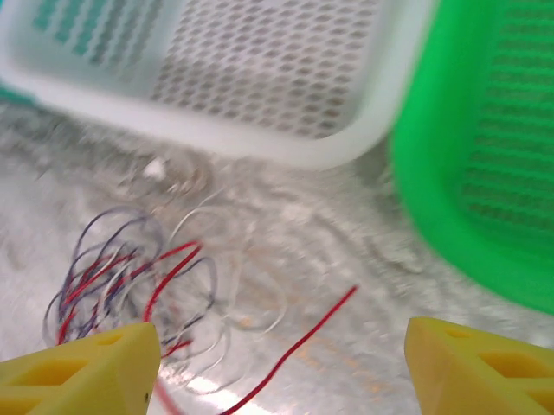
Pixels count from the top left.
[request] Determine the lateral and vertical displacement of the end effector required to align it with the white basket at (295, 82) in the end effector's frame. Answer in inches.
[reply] 0.5 inches to the right / 1.9 inches up.
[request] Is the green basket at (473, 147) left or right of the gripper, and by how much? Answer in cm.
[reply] 13.0 centimetres to the right.
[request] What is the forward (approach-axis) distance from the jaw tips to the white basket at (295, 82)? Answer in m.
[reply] Approx. 0.212 metres.
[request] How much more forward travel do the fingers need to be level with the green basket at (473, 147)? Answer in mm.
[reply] Approx. 149 millimetres.
